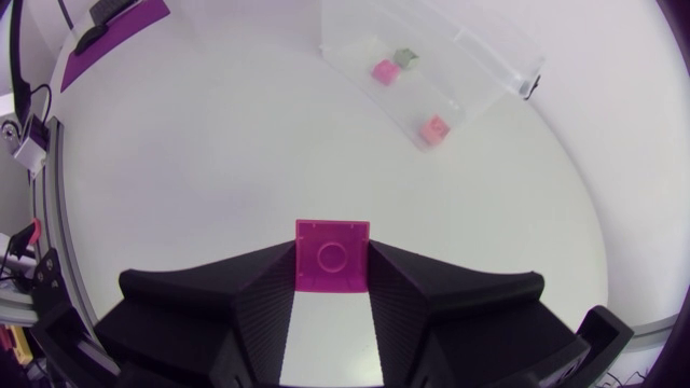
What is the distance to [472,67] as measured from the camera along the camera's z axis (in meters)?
0.170

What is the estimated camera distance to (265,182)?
0.855 ft

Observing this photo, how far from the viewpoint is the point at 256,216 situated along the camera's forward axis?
0.245m

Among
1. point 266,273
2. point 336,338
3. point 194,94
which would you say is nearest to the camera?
point 266,273

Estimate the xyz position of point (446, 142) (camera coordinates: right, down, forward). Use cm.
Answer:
(15.9, -5.5, 32.2)

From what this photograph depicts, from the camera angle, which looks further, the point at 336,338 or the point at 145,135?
the point at 145,135

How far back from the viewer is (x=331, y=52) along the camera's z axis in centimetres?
33.9

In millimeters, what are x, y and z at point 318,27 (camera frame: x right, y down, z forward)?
(-31, -288, 393)

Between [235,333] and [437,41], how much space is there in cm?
23.9

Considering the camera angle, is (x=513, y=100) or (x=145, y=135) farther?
(x=513, y=100)

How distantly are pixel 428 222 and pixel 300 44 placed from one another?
0.336 meters

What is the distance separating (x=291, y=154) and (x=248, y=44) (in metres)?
0.232

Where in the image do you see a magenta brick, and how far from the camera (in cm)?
(331,255), 9.9 cm

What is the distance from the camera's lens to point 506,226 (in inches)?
11.20

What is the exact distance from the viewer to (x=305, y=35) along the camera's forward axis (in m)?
0.375

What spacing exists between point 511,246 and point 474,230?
3.02 inches

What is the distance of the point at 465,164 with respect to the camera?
313 millimetres

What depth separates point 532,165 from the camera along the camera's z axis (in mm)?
344
